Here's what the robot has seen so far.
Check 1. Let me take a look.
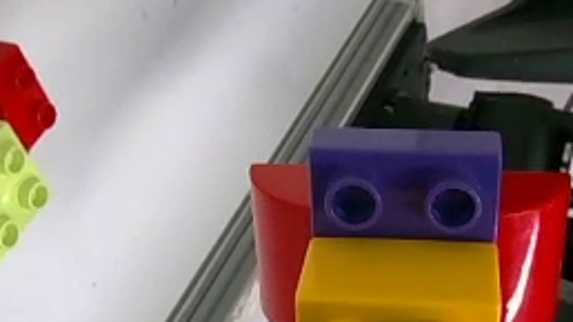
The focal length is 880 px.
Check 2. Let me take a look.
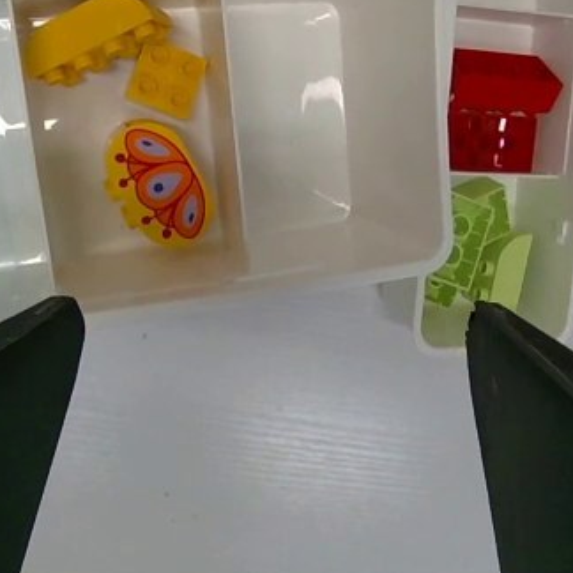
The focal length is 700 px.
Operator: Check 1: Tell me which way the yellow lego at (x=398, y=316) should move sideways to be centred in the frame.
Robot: Left
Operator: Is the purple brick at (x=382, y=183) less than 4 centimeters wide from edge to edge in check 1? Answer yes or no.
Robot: Yes
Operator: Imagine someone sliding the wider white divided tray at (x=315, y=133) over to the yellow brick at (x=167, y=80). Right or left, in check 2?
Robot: Left
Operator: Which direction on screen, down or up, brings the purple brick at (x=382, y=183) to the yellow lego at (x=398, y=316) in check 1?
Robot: Down
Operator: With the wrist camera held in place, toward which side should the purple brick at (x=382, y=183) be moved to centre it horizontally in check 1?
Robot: Left
